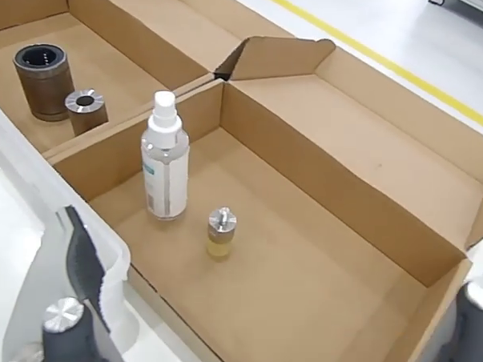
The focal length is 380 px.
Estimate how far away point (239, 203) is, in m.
0.41
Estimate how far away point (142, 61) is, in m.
0.51
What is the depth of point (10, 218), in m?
0.35
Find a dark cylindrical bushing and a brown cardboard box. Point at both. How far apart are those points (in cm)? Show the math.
Dark cylindrical bushing: at (43, 70), depth ≈ 38.8 cm
Brown cardboard box: at (360, 193), depth ≈ 39.4 cm
Offset in the image plane ≈ 35.0 cm
Depth offset = 39.4 - 38.8 = 0.6 cm
Total distance = sqrt(offset in the image plane^2 + depth offset^2) = sqrt(35.0^2 + 0.6^2) = 35.0 cm
